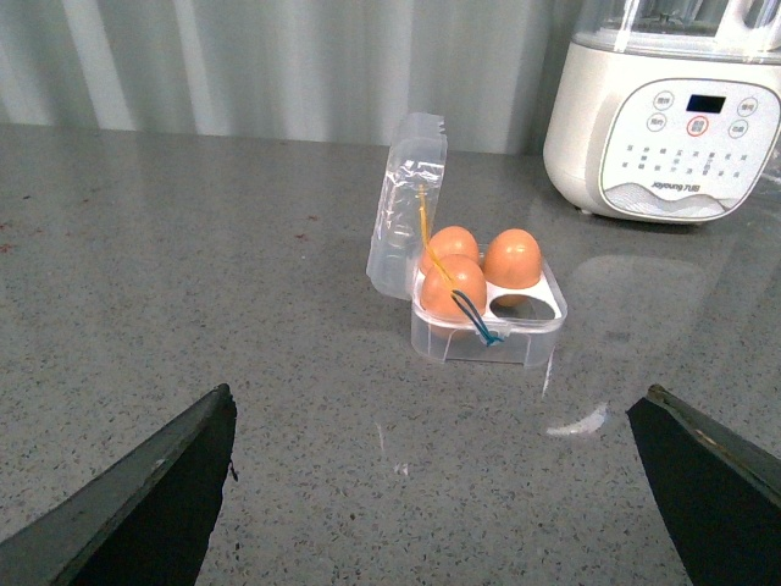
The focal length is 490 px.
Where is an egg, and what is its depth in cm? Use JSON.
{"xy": [465, 271], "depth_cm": 30.7}
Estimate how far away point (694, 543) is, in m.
0.084
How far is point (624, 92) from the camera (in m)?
0.453
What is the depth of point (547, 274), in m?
0.355
